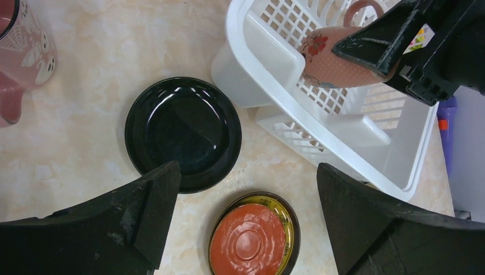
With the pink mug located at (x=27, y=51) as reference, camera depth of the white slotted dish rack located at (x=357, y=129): farther.
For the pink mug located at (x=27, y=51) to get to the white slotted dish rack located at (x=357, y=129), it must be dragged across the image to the right.
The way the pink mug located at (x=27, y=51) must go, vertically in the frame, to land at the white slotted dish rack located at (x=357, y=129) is down.
